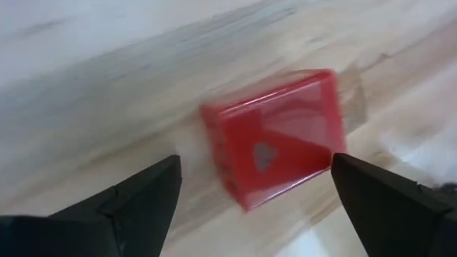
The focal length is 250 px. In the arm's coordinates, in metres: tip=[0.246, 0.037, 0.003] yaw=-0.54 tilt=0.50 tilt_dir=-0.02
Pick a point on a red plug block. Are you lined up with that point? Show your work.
Red plug block: pixel (273, 122)
Spot straight below the gripper: (261, 165)
Error right in the picture ~ 0.004 m
Error up in the picture ~ 0.019 m
Picture right, in the arm's axes = (cos(yaw), sin(yaw)) = (cos(-0.54), sin(-0.54)) = (0.858, -0.514)
Picture up, in the arm's axes = (-sin(yaw), cos(yaw)) = (0.514, 0.858)
Move = error right * picture right + error up * picture up = 0.004 * (0.858, -0.514) + 0.019 * (0.514, 0.858) = (0.013, 0.014) m
Target = tip + move = (0.246, 0.037) + (0.013, 0.014) = (0.259, 0.051) m
Distance to move = sqrt(0.013**2 + 0.014**2) = 0.019 m
Lined up (within 0.02 m)? 0.019 < 0.02, so yes
